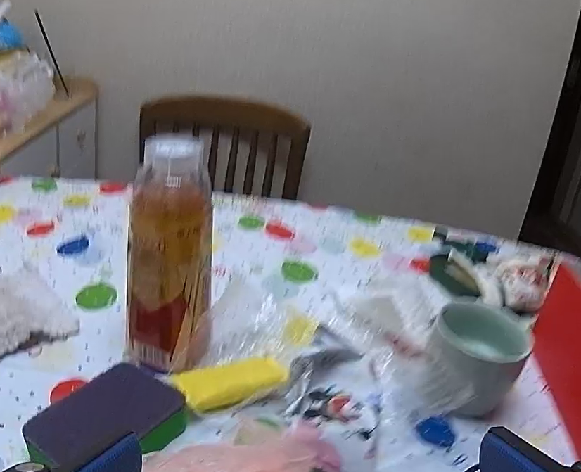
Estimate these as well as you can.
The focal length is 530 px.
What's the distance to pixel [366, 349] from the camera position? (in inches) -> around 18.3 inches
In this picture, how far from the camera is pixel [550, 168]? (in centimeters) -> around 297.8 centimeters
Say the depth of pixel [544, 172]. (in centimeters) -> around 298.6 centimeters
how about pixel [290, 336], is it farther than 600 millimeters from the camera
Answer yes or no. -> no
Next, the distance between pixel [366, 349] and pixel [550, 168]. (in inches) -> around 117.9 inches
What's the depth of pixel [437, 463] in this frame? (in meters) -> around 0.351 meters
